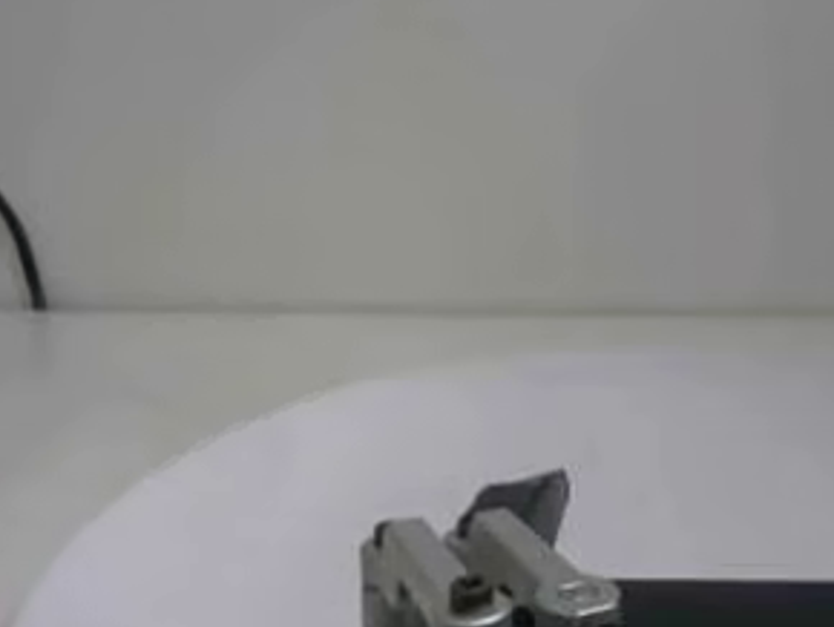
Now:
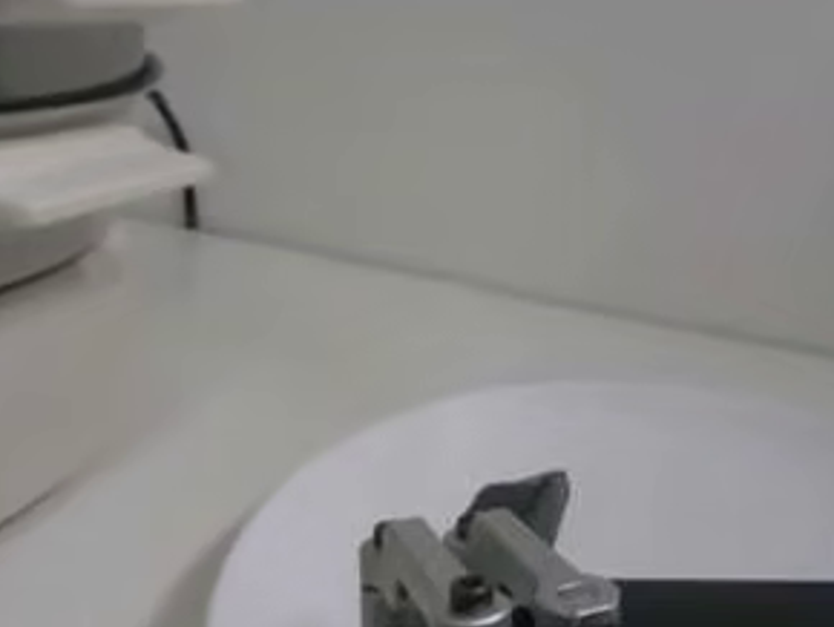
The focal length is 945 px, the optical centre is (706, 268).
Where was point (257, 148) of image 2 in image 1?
[91, 209]
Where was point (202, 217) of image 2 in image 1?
[48, 302]
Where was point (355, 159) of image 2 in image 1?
[197, 201]
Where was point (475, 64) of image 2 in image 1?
[304, 79]
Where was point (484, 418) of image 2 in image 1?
[348, 410]
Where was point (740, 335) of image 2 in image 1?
[631, 305]
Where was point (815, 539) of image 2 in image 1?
[715, 465]
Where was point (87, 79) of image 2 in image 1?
out of view
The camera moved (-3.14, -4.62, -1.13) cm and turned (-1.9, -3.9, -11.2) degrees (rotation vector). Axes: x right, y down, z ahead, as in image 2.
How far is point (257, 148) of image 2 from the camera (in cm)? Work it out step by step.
Same point in image 1: (91, 209)
Lens distortion: small
Without the rotation = (91, 209) rotated by (1.9, 3.9, 11.2) degrees = (201, 72)
Parallax in y = 72 − 148 = -76 px
Pixels from centre = 72 − 268 = -196 px
Depth = (focal length × move down − pixels from centre × move ahead) / parallax = (945 × (-4.62) − (-196) × (-1.13)) / (-76) = (-4365.9 − 221.48) / (-76) = -4587.38 / (-76) = 60.4 cm
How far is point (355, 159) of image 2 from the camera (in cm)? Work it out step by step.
Same point in image 1: (197, 201)
Lens distortion: small
Without the rotation = (197, 201) rotated by (1.9, 3.9, 11.2) degrees = (299, 83)
Parallax in y = 83 − 159 = -76 px
Pixels from centre = 83 − 268 = -185 px
Depth = (focal length × move down − pixels from centre × move ahead) / parallax = (945 × (-4.62) − (-185) × (-1.13)) / (-76) = (-4365.9 − 209.05) / (-76) = -4574.95 / (-76) = 60.2 cm
